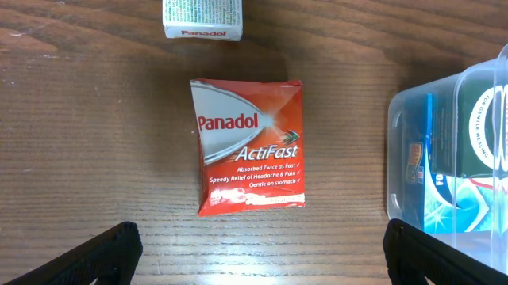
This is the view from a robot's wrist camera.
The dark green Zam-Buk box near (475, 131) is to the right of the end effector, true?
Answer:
yes
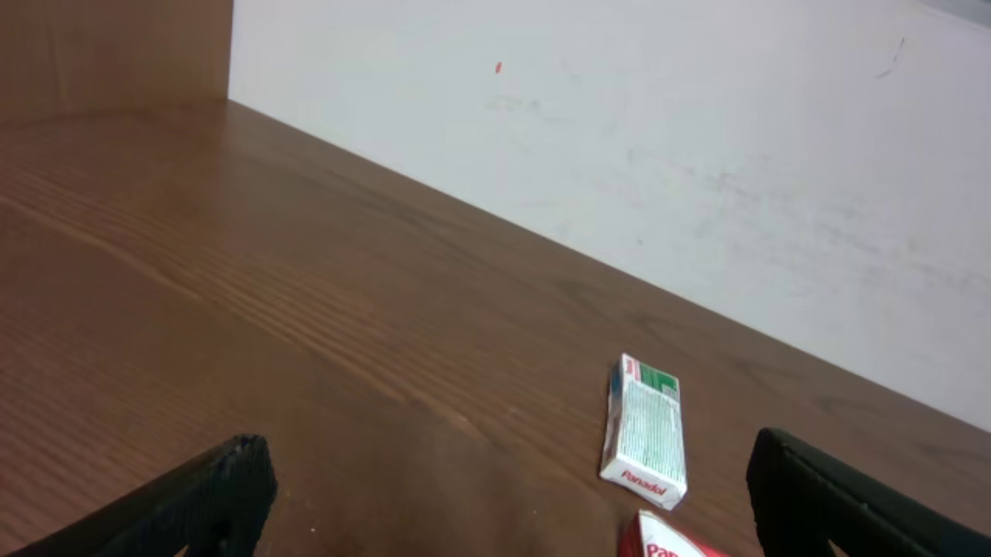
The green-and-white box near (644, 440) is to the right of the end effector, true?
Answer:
yes
